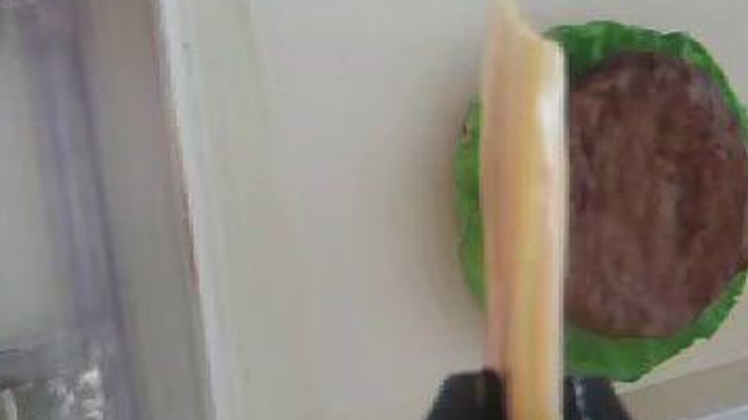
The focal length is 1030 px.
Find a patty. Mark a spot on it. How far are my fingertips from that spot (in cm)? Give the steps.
Where the fingertips would meet: at (530, 419), depth ~ 12.1 cm
Patty: at (660, 162), depth ~ 32.5 cm
Ahead = object depth - fingertip depth = 32.5 - 12.1 = 20.4 cm
Right of the fingertips ~ 4.3 cm
Down from the fingertips ~ -3.4 cm
Distance = sqrt(ahead**2 + right**2 + down**2) = sqrt(20.4**2 + 4.3**2 + (-3.4)**2) = 21.1 cm
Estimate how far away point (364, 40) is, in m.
0.326
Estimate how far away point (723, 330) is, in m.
0.392
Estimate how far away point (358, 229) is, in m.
0.328
